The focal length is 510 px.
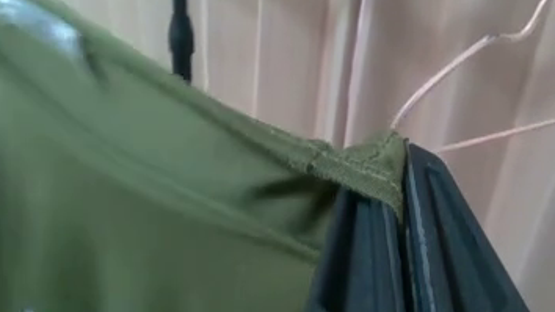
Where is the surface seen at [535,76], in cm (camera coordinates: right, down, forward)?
(35.9, -11.3, 66.8)

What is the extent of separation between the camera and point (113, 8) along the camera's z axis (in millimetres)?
1118

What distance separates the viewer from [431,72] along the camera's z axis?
0.758m

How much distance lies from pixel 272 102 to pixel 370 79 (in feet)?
0.696

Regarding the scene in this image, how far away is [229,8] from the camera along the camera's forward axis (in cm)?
93.9

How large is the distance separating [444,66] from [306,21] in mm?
245

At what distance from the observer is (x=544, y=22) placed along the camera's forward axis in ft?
2.078

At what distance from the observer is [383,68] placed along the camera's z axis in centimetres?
79.6

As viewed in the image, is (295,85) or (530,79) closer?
(530,79)

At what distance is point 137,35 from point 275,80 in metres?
0.359

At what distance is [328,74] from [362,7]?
143mm

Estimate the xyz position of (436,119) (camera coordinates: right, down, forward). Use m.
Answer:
(0.252, -0.057, 0.779)

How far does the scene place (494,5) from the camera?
658 millimetres

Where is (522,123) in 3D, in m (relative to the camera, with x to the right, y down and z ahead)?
(0.361, -0.050, 0.706)

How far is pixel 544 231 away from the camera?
749mm

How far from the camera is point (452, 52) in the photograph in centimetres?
72.1

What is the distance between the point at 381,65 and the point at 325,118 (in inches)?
6.52

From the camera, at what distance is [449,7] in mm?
699

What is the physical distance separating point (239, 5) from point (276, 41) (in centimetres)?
9.8
